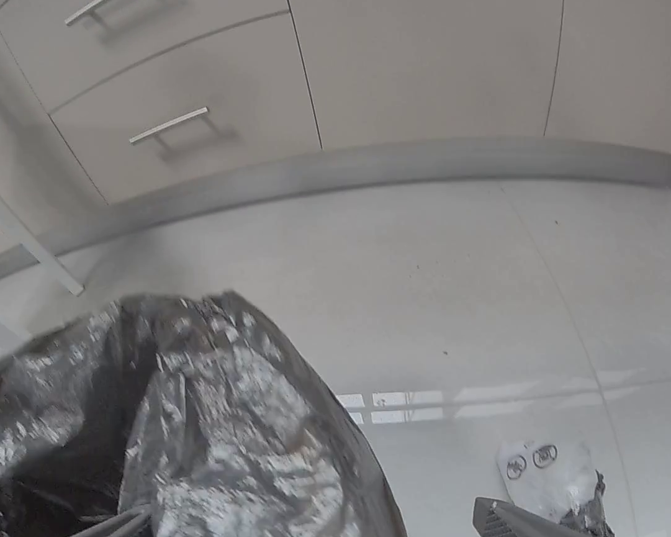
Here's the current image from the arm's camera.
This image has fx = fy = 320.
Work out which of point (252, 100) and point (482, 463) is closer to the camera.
point (482, 463)
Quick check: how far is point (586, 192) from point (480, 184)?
22.7 cm
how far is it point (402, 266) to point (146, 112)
48.7 cm
